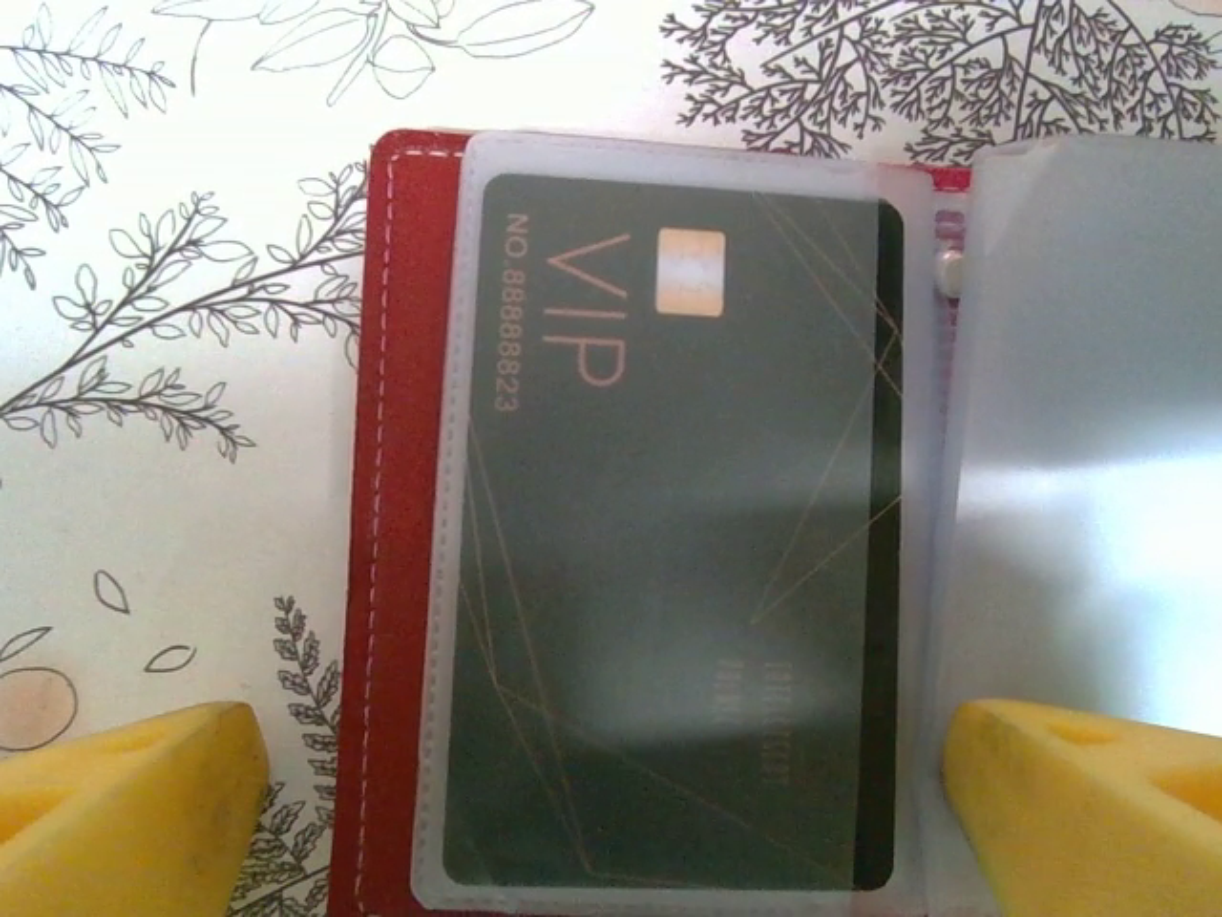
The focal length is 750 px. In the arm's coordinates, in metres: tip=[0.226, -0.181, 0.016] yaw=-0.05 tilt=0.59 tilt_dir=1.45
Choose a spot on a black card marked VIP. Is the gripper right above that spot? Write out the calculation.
Black card marked VIP: pixel (671, 533)
Spot straight below the gripper: (631, 732)
Error right in the picture: about 0.006 m
Error up in the picture: about 0.024 m
Picture right, in the arm's axes = (cos(yaw), sin(yaw)) = (cos(-0.05), sin(-0.05)) = (0.999, -0.050)
Picture up, in the arm's axes = (-sin(yaw), cos(yaw)) = (0.050, 0.999)
Move = error right * picture right + error up * picture up = 0.006 * (0.999, -0.050) + 0.024 * (0.050, 0.999) = (0.007, 0.024) m
Target = tip + move = (0.226, -0.181) + (0.007, 0.024) = (0.233, -0.157) m
Length of the move = sqrt(0.007^2 + 0.024^2) = 0.025 m
Lined up (within 0.02 m)? 0.025 >= 0.02, so no
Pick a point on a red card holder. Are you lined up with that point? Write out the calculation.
Red card holder: pixel (377, 575)
Spot straight below the gripper: (631, 732)
Error right in the picture: about -0.032 m
Error up in the picture: about 0.019 m
Picture right, in the arm's axes = (cos(yaw), sin(yaw)) = (cos(-0.05), sin(-0.05)) = (0.999, -0.050)
Picture up, in the arm's axes = (-sin(yaw), cos(yaw)) = (0.050, 0.999)
Move = error right * picture right + error up * picture up = -0.032 * (0.999, -0.050) + 0.019 * (0.050, 0.999) = (-0.031, 0.021) m
Target = tip + move = (0.226, -0.181) + (-0.031, 0.021) = (0.195, -0.160) m
Length of the move = sqrt((-0.031)^2 + 0.021^2) = 0.037 m
Lined up (within 0.02 m)? 0.037 >= 0.02, so no
